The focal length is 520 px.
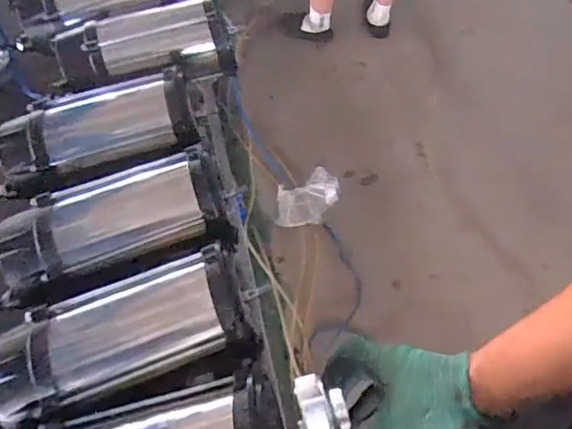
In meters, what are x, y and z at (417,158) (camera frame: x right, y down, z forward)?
(0.453, -0.192, 1.755)

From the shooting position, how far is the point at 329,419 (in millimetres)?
487

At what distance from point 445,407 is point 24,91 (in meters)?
0.864

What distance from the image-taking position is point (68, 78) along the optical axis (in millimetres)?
819

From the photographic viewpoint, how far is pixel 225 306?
1.778 ft

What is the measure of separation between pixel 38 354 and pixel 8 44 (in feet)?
2.056

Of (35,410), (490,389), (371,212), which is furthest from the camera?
(371,212)

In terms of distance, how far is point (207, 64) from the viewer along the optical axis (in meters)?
0.845

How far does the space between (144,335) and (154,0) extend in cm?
60.9

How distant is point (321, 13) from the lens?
2.001 metres

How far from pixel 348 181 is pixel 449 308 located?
20.09 inches

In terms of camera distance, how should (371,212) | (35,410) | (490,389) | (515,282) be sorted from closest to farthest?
(490,389) → (35,410) → (515,282) → (371,212)

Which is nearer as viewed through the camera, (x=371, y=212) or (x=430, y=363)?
(x=430, y=363)

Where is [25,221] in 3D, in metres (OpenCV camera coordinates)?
(-0.297, 0.006, 0.637)

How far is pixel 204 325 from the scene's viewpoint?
567mm

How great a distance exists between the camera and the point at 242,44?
6.338 ft

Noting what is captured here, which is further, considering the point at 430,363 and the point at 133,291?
the point at 133,291

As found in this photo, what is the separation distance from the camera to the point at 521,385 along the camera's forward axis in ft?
1.423

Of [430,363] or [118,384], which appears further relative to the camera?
[118,384]

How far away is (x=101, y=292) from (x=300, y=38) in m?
1.696

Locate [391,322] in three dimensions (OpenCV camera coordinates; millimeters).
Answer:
(306, 310, 1511)

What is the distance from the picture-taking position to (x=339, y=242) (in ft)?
5.317

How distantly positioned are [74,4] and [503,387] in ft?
2.826
